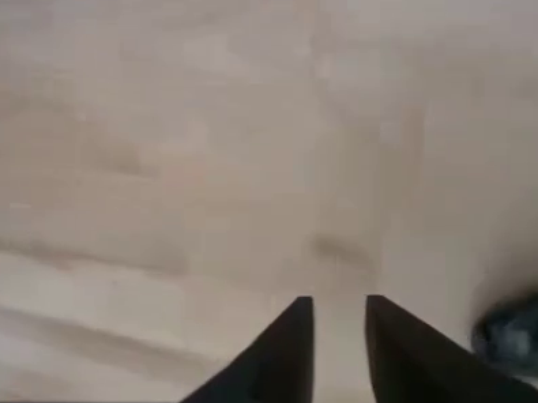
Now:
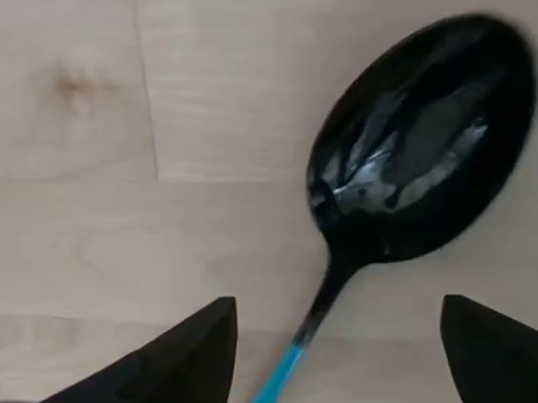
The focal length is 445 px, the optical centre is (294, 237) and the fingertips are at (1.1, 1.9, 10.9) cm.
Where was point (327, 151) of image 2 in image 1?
[490, 322]
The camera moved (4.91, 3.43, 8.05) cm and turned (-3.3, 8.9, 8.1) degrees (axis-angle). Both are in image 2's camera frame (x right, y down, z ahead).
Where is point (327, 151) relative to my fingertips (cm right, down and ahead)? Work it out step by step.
Match in image 1: (490, 322)
Lens distortion: small
Corrected for the turn = (490, 322) rotated by (3.3, -8.9, -8.1) degrees = (419, 270)
Parallax in y = 270 - 151 = 119 px
Pixels from centre = 270 - 237 = 33 px
Depth = (focal length × move down - pixels from centre × move ahead) / parallax = (445 × 3.43 - 33 × 8.05) / 119 = (1526.35 - 265.65) / 119 = 1260.7 / 119 = 10.6 cm
Right of the camera = (x - centre x) × depth / focal length = (327 - 294) × 10.6 / 445 = 0.8 cm
Down from the camera = (y - centre y) × depth / focal length = (151 - 237) × 10.6 / 445 = -2.0 cm
From the fingertips = (right, down, depth) - fingertips = (0.8, -2.0, 10.6) - (1.1, 1.9, 10.9) = (-0.3, -3.9, -0.3) cm
If I closed now, would that point be between the fingertips? no
